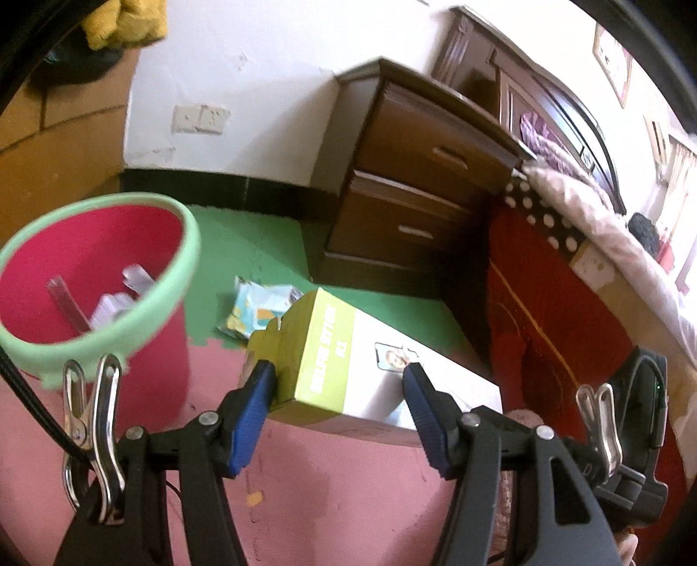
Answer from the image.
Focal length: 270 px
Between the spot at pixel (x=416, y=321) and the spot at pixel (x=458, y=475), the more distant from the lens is the spot at pixel (x=416, y=321).
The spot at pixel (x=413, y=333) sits 627mm from the camera.
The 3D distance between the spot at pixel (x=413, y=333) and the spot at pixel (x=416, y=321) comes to 49mm.
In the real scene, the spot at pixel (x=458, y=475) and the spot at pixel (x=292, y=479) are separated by 330mm, point to point.
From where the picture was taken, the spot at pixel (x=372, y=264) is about 636mm away.
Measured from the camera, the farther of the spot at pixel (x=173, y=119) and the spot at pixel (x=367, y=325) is the spot at pixel (x=173, y=119).
